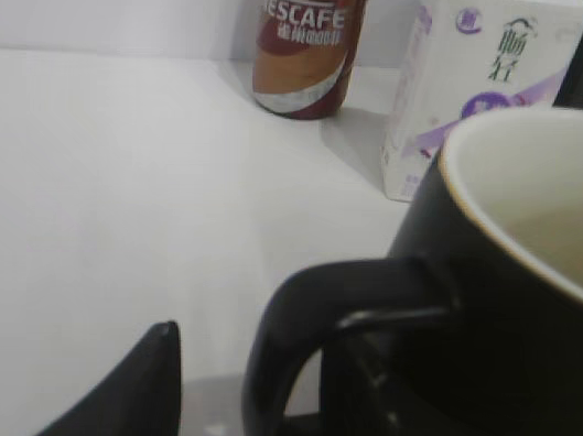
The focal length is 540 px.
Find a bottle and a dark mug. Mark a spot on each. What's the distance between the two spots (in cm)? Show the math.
Bottle: pixel (312, 8), depth ~ 27.2 cm
Dark mug: pixel (452, 339), depth ~ 9.2 cm
Gap across the image ~ 12.5 cm
Depth gap = 27.2 - 9.2 = 18.0 cm
Distance = sqrt(gap across the image**2 + depth gap**2) = sqrt(12.5**2 + 18.0**2) = 21.9 cm
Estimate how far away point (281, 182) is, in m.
0.254
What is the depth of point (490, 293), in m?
0.085
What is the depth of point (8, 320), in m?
0.170
